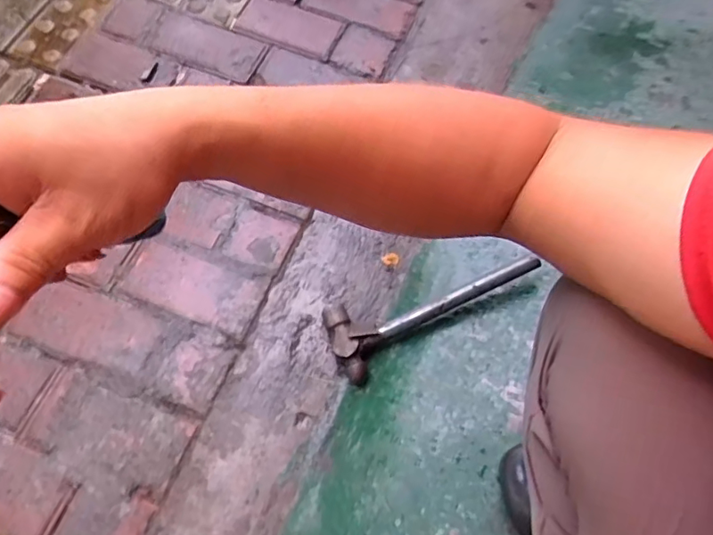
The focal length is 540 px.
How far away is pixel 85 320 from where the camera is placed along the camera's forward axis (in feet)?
2.647

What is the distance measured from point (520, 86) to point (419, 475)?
30.77 inches

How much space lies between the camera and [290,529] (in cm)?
71.8

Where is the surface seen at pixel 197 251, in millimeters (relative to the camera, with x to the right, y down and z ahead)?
(-258, -25, 877)

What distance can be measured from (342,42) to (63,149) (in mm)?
976

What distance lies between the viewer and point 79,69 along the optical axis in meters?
1.038

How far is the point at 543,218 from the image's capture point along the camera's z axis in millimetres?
310

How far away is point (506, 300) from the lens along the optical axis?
2.705 ft

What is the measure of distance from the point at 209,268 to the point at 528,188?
653 millimetres

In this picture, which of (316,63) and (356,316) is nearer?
(356,316)

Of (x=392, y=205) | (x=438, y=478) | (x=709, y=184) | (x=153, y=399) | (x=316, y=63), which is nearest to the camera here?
(x=709, y=184)

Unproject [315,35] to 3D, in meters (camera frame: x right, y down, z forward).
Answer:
(-0.083, -0.477, 1.109)

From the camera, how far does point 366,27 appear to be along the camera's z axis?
113.2 centimetres

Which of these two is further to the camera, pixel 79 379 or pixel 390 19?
pixel 390 19

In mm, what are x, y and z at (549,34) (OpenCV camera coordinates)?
(415, -501, 1160)

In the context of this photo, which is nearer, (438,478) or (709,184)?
(709,184)

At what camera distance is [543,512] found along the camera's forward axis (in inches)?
17.79

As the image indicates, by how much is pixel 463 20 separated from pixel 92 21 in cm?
76.1

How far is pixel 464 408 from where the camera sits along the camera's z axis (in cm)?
75.2

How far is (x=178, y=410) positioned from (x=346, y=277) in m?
0.321

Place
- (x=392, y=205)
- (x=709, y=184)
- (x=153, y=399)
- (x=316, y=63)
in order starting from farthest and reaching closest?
(x=316, y=63), (x=153, y=399), (x=392, y=205), (x=709, y=184)

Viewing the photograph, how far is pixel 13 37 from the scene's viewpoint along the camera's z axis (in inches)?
41.05

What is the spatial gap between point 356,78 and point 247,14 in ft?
0.845
